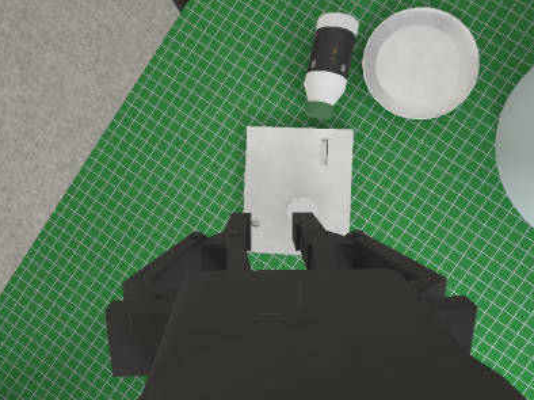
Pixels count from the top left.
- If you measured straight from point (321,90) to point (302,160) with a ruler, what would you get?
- 8.3 cm
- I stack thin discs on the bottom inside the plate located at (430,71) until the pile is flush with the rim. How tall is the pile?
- 0.7 cm
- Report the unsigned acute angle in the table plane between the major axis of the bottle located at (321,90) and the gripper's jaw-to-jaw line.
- 77 degrees
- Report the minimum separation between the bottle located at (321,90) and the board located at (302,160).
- 1.0 cm
